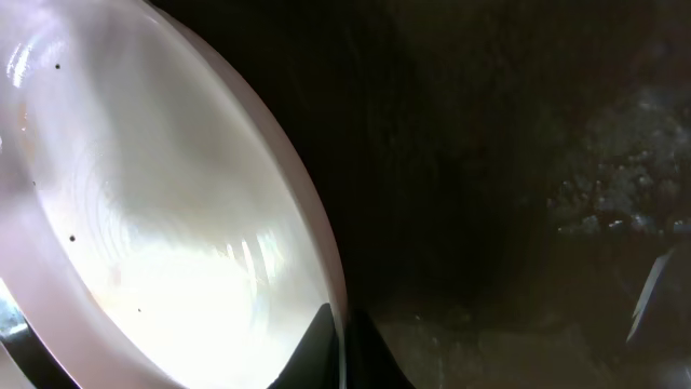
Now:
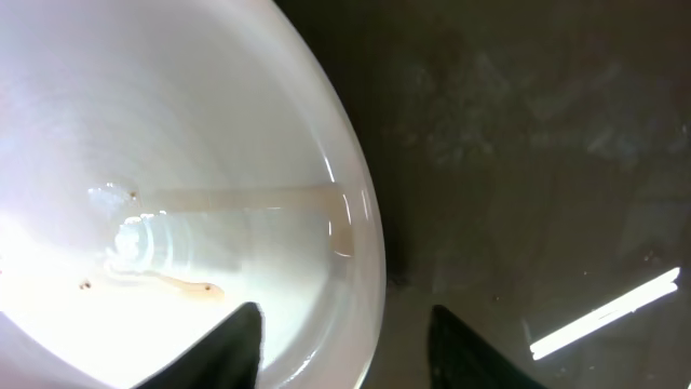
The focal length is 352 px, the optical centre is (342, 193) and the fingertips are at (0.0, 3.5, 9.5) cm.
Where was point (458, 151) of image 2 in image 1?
[591, 220]
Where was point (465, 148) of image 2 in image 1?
[602, 218]
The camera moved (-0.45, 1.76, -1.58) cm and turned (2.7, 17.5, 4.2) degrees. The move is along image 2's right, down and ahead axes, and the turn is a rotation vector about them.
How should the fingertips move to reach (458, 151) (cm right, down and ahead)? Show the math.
Same point in image 1: (591, 220)
Lens distortion: small
Corrected for the turn = (591, 220) rotated by (-2.7, -17.5, -4.2) degrees = (457, 220)
Parallax in y = 220 − 151 = 69 px
Pixels from centre = 220 − 193 = 27 px
Depth = (focal length × move down − pixels from centre × move ahead) / parallax = (352 × 1.76 − 27 × (-1.58)) / 69 = (619.52 − (-42.66)) / 69 = 662.18 / 69 = 9.6 cm
Right of the camera = (x − centre x) × depth / focal length = (458 − 342) × 9.6 / 352 = 3.2 cm
Down from the camera = (y − centre y) × depth / focal length = (151 − 193) × 9.6 / 352 = -1.1 cm
Offset = (right, down, depth) − fingertips = (3.2, -1.1, 9.6) − (0.0, 3.5, 9.5) = (3.2, -4.6, 0.1) cm
If I closed now, would that point be between the fingertips? no
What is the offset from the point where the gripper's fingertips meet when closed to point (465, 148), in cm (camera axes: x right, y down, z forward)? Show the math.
Same point in image 1: (602, 218)
Lens distortion: small
Corrected for the turn = (602, 218) rotated by (-2.7, -17.5, -4.2) degrees = (465, 217)
Parallax in y = 217 − 148 = 69 px
Pixels from centre = 217 − 193 = 24 px
Depth = (focal length × move down − pixels from centre × move ahead) / parallax = (352 × 1.76 − 24 × (-1.58)) / 69 = (619.52 − (-37.92)) / 69 = 657.44 / 69 = 9.5 cm
Right of the camera = (x − centre x) × depth / focal length = (465 − 342) × 9.5 / 352 = 3.3 cm
Down from the camera = (y − centre y) × depth / focal length = (148 − 193) × 9.5 / 352 = -1.2 cm
Offset = (right, down, depth) − fingertips = (3.3, -1.2, 9.5) − (0.0, 3.5, 9.5) = (3.3, -4.7, 0.0) cm
If I closed now, would that point be between the fingertips? no
